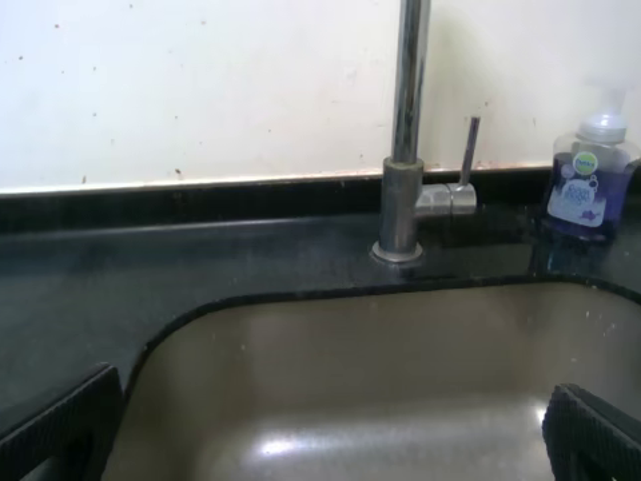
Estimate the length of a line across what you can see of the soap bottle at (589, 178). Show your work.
True size ≈ 15.7 cm
Edge pixels: (573, 235), (616, 88)
Apparent size = √((616 - 573)² + (235 - 88)²) = 153 px
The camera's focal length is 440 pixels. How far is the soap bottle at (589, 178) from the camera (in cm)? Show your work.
Distance from the camera = focal length · true size / apparent size = 440 · 15.7 / 153 = 45.2 cm
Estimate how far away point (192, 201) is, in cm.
48.7
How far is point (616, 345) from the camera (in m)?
0.41
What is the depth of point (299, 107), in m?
0.46
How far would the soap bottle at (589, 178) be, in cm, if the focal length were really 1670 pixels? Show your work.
Distance from the camera = focal length · true size / apparent size = 1670 · 15.7 / 153 = 171.4 cm
